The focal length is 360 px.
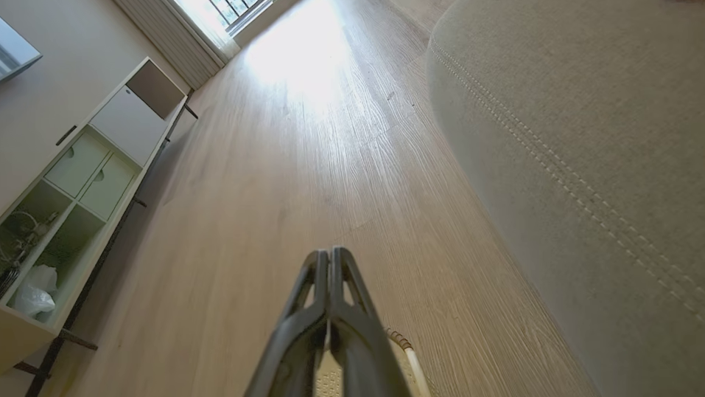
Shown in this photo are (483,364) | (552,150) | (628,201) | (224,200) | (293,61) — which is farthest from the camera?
(293,61)

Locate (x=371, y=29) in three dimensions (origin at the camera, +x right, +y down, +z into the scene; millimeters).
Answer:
(81, -734, 1590)

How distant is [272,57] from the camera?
2.382 metres

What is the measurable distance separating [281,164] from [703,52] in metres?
1.143

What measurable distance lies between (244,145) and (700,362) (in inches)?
62.60

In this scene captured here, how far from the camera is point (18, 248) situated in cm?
122.6

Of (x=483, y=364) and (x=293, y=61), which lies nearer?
(x=483, y=364)

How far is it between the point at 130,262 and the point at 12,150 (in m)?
0.744

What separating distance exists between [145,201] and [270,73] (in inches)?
40.39

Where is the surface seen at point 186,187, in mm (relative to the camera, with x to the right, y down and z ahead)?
(-800, -54, 1703)

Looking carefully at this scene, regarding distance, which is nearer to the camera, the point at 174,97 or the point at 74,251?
the point at 74,251

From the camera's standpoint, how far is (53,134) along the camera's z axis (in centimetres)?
171.0

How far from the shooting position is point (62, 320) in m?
1.077

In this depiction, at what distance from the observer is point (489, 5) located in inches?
14.68

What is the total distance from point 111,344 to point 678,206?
143.1 centimetres

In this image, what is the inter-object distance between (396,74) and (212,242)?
813mm

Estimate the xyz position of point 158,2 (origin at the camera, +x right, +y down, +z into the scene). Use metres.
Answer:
(-1.574, -1.593, 2.826)

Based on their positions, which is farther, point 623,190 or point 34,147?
point 34,147

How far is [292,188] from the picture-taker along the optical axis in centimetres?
110.2

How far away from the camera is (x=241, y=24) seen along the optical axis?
3.214 meters

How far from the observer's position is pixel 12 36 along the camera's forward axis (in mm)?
1658

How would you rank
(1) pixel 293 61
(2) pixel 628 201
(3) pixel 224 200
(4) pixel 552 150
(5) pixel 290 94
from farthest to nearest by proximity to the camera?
1. (1) pixel 293 61
2. (5) pixel 290 94
3. (3) pixel 224 200
4. (4) pixel 552 150
5. (2) pixel 628 201

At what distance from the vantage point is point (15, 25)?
1.814 metres
